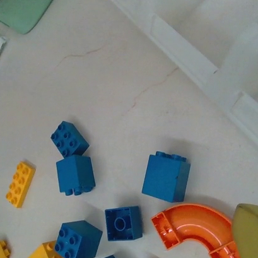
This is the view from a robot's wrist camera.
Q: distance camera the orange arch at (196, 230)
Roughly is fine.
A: Approx. 23 cm
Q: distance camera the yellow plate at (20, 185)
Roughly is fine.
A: Approx. 36 cm
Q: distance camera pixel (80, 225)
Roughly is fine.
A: Approx. 28 cm
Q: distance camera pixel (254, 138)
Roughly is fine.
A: Approx. 20 cm
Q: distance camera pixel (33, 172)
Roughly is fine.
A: Approx. 36 cm
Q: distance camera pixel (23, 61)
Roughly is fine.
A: Approx. 44 cm
